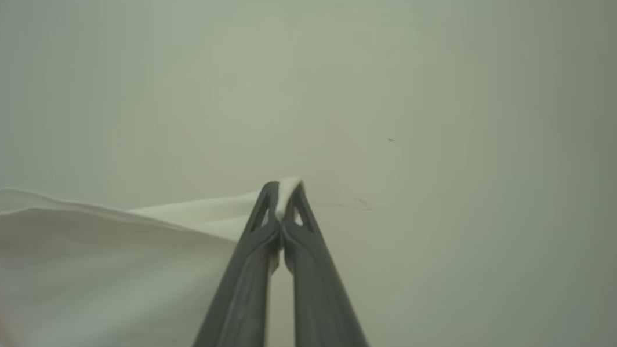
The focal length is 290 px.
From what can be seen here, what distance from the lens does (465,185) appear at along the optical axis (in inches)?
16.97

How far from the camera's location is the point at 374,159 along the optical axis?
0.447m

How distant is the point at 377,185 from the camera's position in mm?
445

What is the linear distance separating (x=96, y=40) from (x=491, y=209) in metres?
0.689

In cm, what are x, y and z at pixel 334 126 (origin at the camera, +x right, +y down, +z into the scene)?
(4.2, -7.4, 45.1)

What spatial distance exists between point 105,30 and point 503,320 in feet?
2.556

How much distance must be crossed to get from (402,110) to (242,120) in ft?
0.818

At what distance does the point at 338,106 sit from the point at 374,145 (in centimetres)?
8.4

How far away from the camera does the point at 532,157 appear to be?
1.401 feet

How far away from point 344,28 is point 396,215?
1.006 ft

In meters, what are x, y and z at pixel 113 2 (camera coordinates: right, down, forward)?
(-0.332, -0.294, 0.464)

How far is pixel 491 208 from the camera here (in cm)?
42.6

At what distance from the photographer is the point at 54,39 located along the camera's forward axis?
45.8cm

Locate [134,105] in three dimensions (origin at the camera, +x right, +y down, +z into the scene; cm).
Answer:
(-28.4, -11.2, 45.1)

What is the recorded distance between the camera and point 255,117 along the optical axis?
449 millimetres

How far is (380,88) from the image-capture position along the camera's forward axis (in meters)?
0.449

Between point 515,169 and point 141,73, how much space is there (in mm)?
604

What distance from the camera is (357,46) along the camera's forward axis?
0.457 metres
